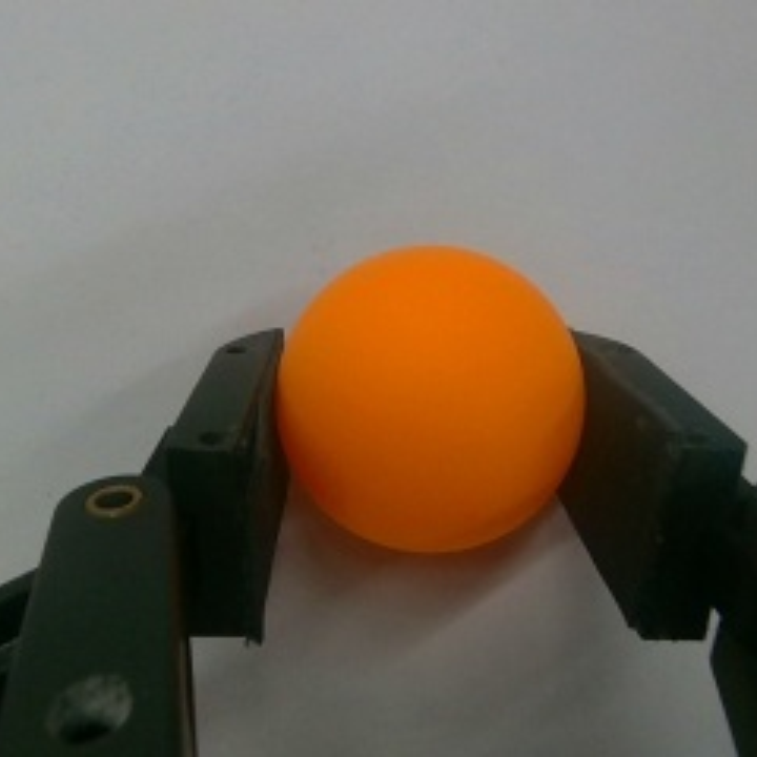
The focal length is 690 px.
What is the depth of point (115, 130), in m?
0.144
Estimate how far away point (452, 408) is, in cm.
7.8
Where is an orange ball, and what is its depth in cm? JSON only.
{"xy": [430, 367], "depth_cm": 7.9}
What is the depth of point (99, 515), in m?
0.069
